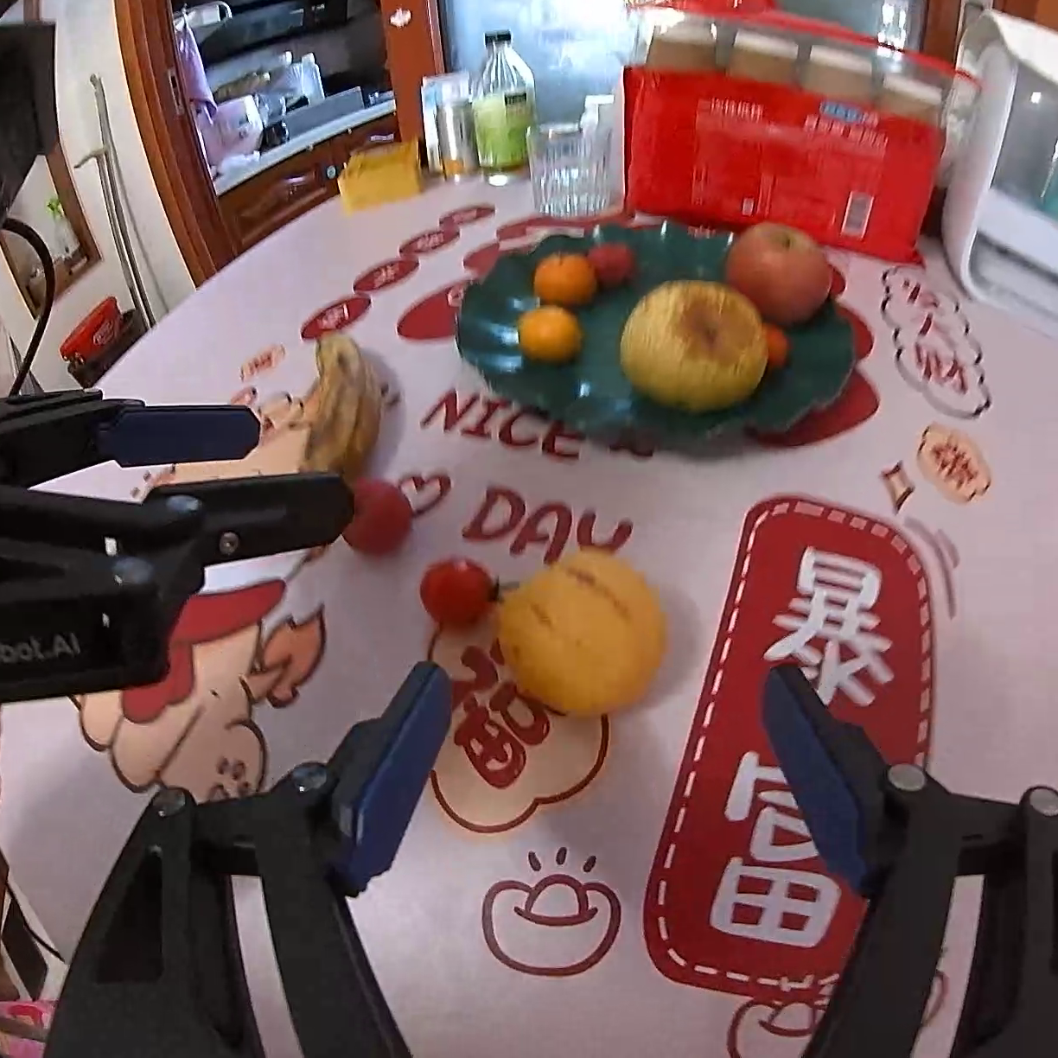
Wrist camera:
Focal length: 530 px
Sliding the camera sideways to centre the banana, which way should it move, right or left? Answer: left
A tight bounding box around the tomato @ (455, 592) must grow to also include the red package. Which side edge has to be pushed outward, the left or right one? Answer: right
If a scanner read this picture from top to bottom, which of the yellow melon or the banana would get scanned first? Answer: the banana
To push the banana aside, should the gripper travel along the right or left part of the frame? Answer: left
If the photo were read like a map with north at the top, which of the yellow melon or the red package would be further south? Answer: the yellow melon
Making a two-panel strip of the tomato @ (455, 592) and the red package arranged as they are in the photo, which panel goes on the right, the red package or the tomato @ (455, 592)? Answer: the red package
